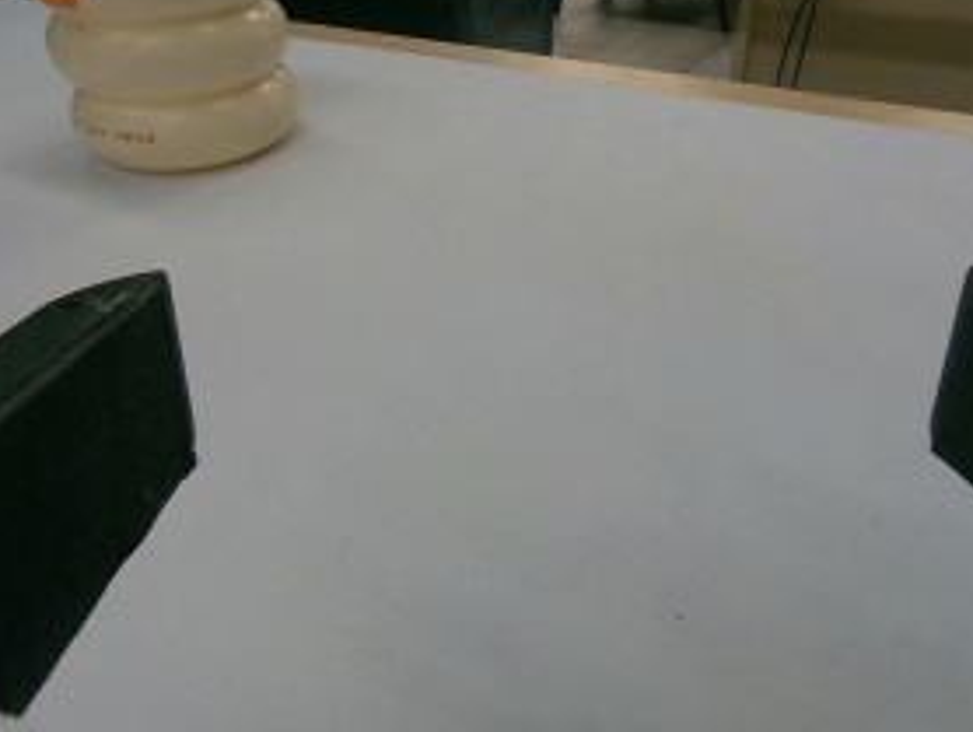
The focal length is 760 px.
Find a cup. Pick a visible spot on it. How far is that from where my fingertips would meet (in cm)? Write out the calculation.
Where the fingertips would meet: pixel (566, 355), depth: about 11.2 cm
Cup: pixel (162, 40), depth: about 30.8 cm
Forward = object depth - fingertip depth = 30.8 - 11.2 = 19.6 cm
Right of the fingertips: about -14.9 cm
Down from the fingertips: about -11.7 cm
Straight-line distance = sqrt(forward^2 + right^2 + down^2) = sqrt(19.6^2 + (-14.9)^2 + (-11.7)^2) = 27.3 cm
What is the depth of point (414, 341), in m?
0.236
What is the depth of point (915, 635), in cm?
15.0
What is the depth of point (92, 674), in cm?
14.7
